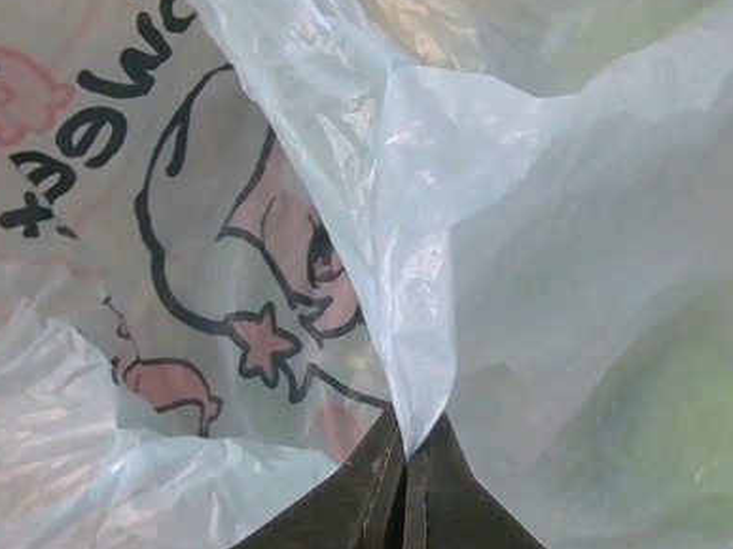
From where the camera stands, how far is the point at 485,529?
0.086m

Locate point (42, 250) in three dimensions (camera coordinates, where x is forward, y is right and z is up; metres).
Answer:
(0.329, -0.123, 0.009)

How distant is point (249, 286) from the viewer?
0.316m

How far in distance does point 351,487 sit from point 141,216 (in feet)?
0.797

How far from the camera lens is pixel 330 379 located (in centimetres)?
30.9

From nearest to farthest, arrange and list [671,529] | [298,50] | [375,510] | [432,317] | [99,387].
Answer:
[375,510] → [432,317] → [298,50] → [671,529] → [99,387]

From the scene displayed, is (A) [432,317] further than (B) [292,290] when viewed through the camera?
No

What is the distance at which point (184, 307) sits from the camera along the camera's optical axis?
318 mm

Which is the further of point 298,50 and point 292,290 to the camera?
point 292,290

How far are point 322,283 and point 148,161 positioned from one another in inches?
3.15

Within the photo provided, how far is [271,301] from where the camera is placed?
315 millimetres

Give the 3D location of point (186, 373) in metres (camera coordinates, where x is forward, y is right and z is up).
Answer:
(0.314, -0.067, -0.038)

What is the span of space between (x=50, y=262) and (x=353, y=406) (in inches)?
5.11

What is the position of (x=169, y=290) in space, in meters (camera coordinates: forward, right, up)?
(0.320, -0.074, -0.006)

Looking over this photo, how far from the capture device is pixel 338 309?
31.3cm

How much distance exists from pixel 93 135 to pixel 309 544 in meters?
0.268

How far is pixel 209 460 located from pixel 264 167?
0.109m

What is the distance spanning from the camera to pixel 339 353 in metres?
0.310

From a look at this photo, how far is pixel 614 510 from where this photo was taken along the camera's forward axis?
0.805 feet

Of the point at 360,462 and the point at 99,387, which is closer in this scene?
the point at 360,462

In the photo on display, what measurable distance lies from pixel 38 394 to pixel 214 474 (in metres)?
0.081

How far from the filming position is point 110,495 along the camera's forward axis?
0.294 metres

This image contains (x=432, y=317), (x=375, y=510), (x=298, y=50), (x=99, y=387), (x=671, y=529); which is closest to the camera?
(x=375, y=510)
